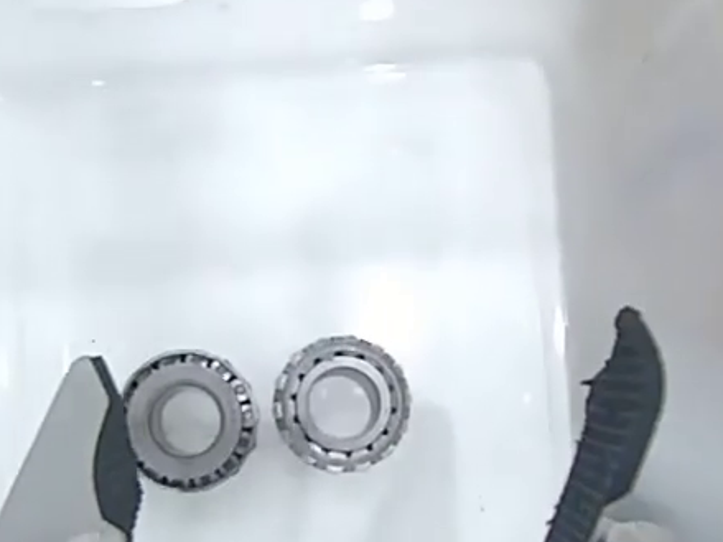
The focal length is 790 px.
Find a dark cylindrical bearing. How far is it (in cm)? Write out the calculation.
Position in the image: (188, 404)
Endpoints: (178, 351), (205, 487)
Span in the image = √((205 − 178)² + (487 − 351)²) = 139 px
Physical span ≈ 3.7 cm
Depth = focal length × physical span ÷ span in the image = 790 × 3.7 ÷ 139 = 21.0 cm
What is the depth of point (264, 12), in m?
0.207
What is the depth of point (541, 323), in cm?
22.5
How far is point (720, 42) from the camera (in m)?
0.144
